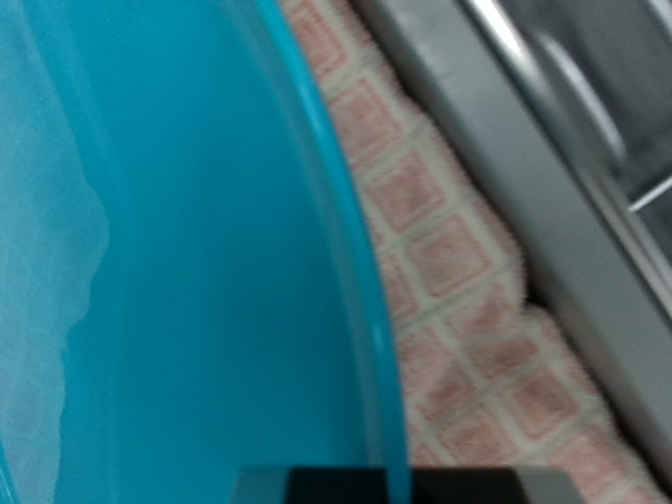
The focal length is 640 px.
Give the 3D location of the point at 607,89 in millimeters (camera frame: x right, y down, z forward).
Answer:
(96, -60, 239)

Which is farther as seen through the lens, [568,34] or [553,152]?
[568,34]

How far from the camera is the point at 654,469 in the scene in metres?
0.197

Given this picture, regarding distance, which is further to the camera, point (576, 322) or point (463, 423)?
point (463, 423)

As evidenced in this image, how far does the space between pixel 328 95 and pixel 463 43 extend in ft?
0.121

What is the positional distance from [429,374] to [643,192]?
0.118 meters

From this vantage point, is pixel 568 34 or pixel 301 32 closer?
pixel 301 32

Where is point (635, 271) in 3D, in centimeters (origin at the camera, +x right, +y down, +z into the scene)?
(7.2, 0.5, 16.1)

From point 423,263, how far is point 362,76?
0.053 metres

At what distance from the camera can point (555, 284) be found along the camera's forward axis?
171 mm

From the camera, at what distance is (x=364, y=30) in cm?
16.4

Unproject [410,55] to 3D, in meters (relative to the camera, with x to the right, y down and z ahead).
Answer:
(0.015, -0.047, 0.156)

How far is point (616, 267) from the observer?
0.161 meters

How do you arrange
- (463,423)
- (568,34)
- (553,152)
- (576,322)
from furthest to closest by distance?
1. (568,34)
2. (463,423)
3. (576,322)
4. (553,152)

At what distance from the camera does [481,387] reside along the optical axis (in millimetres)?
197

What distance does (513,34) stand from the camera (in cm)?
15.1

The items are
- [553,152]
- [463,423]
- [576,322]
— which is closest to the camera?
[553,152]

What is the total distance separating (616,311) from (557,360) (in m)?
0.036

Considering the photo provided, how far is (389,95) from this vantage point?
0.166 m

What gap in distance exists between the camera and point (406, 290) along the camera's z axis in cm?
18.1

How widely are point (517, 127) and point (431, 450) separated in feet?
0.340

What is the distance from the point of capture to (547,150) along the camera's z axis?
156 mm
